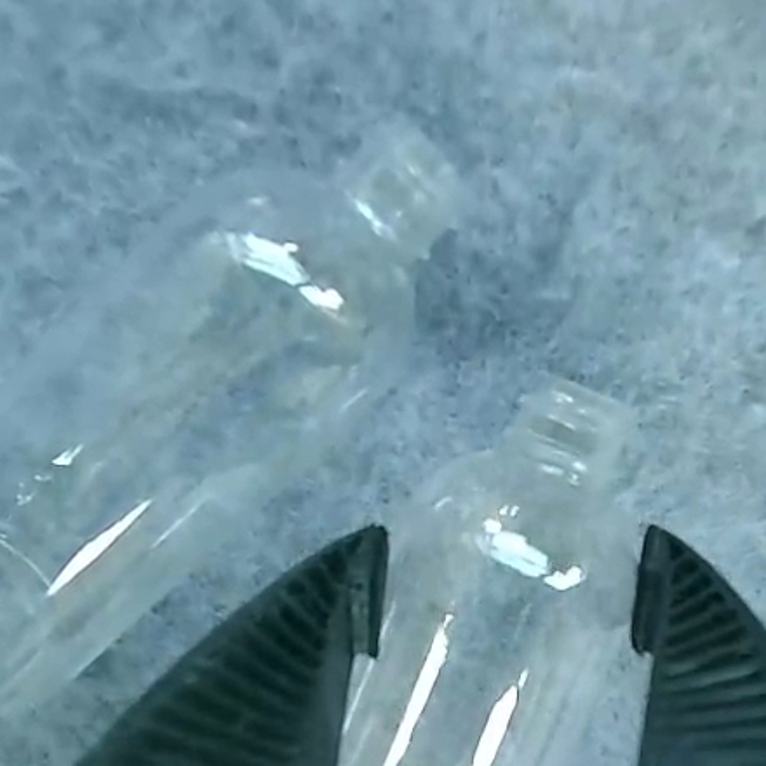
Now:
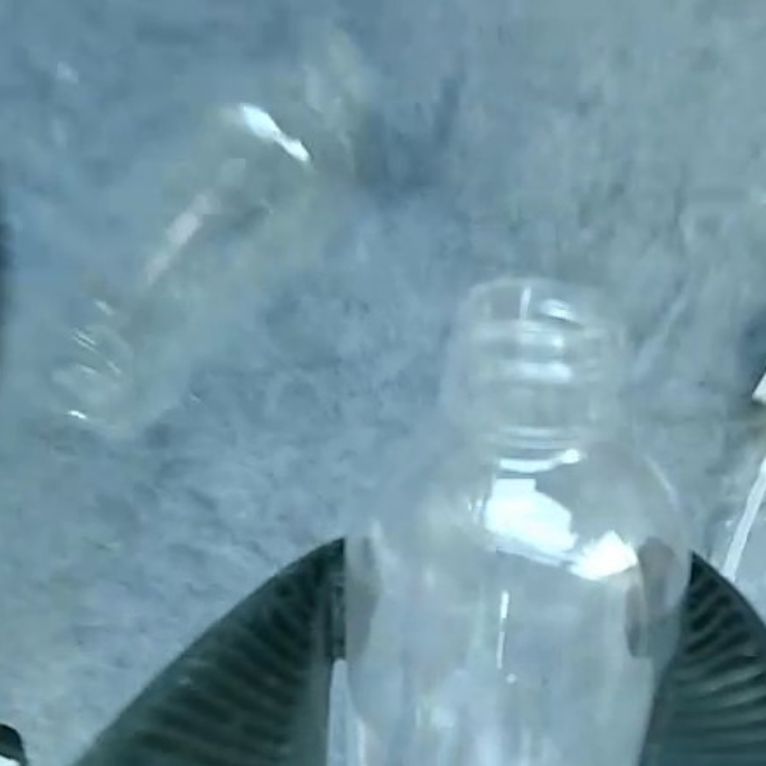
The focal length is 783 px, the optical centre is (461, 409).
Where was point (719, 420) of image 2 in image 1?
out of view
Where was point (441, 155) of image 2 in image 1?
[542, 289]
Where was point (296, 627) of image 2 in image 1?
on the gripper
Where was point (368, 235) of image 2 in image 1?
[426, 398]
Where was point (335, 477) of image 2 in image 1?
hidden
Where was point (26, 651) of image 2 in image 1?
out of view
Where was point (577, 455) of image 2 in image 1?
out of view
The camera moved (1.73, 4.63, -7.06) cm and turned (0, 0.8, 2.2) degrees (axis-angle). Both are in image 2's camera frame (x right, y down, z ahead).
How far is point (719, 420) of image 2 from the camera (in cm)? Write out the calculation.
Same point in image 1: out of view, so can't triangulate
Depth: about 22.1 cm
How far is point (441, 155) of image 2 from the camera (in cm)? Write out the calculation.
Same point in image 1: (542, 289)
Lens distortion: small
With the camera's turn undone = (542, 289) rotated by (0, -0.8, -2.2) degrees = (526, 286)
Parallax in y = 286 - 155 = 131 px
Pixels from centre = 286 - 409 = -123 px
Depth = (focal length * move down - pixels from centre * move ahead) / parallax = (783 * 4.63 - (-123) * (-7.06)) / 131 = (3625.29 - 868.38) / 131 = 2756.91 / 131 = 21.0 cm
